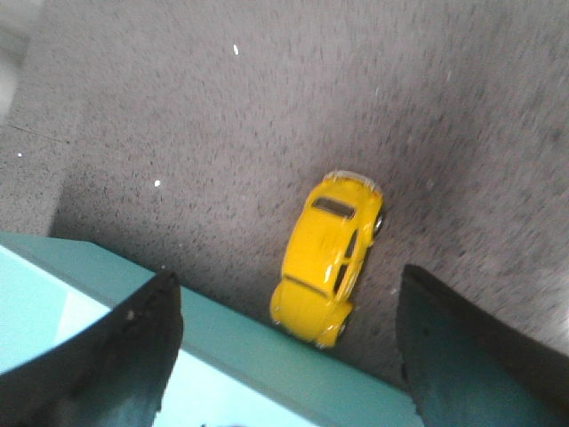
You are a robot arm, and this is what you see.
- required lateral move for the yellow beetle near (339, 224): Right.
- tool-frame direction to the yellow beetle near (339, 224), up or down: Down.
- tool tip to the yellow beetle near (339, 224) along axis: 0.13 m.
